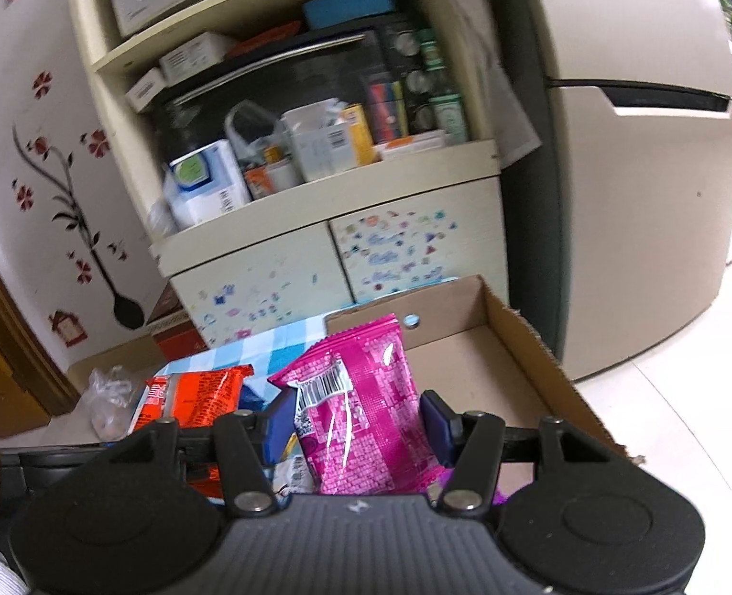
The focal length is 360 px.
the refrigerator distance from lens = 40.5 cm
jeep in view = nope
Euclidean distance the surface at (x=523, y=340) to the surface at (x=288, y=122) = 38.3 cm
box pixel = (x=529, y=336)
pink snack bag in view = yep
